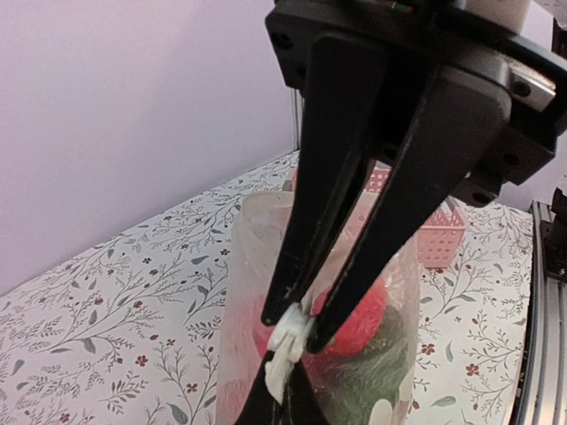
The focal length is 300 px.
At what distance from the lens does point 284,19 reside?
75 mm

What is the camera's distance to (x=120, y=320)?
37.1 cm

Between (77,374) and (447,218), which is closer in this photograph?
(77,374)

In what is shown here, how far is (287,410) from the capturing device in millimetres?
64

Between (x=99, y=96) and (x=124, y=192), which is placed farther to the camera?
(x=124, y=192)

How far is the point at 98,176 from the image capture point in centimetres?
52.4

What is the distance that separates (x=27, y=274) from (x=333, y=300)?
63.6 cm

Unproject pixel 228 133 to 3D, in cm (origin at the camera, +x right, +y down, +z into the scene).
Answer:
(-13.5, -19.4, 75.4)

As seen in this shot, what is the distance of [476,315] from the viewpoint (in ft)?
1.10

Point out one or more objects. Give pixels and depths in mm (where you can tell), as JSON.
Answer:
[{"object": "red fruit", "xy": [358, 319]}, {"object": "zipper", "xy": [284, 347], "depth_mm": 75}]

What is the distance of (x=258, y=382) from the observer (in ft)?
0.24

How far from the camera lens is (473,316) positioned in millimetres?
335

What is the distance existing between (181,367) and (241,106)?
0.65 metres

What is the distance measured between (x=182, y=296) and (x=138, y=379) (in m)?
0.15

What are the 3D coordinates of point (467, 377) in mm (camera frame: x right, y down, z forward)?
(212, 192, 261)

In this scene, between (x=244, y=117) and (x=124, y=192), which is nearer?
(x=124, y=192)

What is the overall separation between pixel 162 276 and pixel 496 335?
500 mm

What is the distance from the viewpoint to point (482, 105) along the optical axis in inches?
2.11
